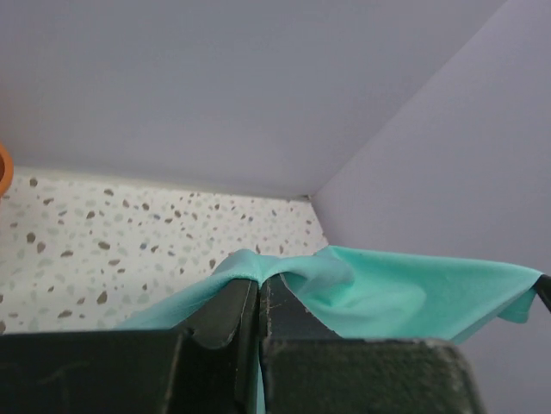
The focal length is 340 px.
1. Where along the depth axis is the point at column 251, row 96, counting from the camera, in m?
0.689 metres from the camera.
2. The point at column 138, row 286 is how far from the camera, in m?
That's 0.614 metres.
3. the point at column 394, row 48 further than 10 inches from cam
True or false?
True
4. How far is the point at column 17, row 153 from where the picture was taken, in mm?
About 614 millimetres.
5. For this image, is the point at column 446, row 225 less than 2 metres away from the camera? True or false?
True
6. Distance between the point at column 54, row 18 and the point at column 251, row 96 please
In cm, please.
Just about 34.3 centimetres.
